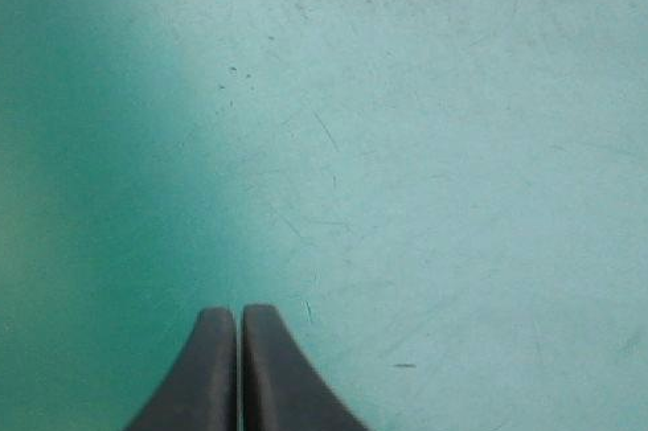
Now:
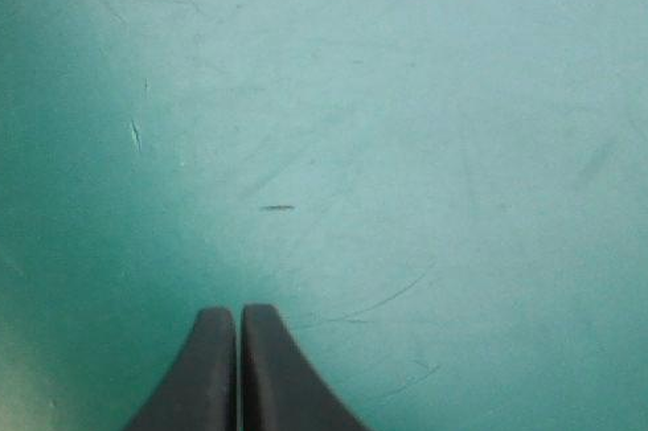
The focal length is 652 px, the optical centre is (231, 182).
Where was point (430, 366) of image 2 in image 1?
out of view
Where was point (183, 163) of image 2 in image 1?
[340, 329]
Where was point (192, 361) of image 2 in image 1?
on the gripper
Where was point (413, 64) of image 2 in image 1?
[495, 268]
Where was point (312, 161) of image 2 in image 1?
[428, 332]
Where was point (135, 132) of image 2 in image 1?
[309, 308]
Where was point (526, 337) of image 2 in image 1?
out of view
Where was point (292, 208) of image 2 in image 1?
[415, 363]
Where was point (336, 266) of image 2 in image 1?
[446, 406]
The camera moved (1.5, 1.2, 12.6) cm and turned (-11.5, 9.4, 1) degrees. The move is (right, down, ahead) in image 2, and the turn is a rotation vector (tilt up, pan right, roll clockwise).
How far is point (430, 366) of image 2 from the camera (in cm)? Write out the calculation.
In image 1: out of view, so can't triangulate
Depth by eye ≈ 19.1 cm
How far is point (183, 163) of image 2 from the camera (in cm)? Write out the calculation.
In image 1: (340, 329)
Lens distortion: small
Corrected for the turn = (340, 329) rotated by (11.5, -9.4, -1) degrees = (232, 193)
Shift in x = 232 - 183 = 49 px
Pixels from centre = 232 - 231 = 1 px
Depth = (focal length × move right - pixels from centre × move ahead) / shift = (652 × 1.5 - 1 × 12.6) / 49 = (978 - 12.6) / 49 = 965.4 / 49 = 19.7 cm
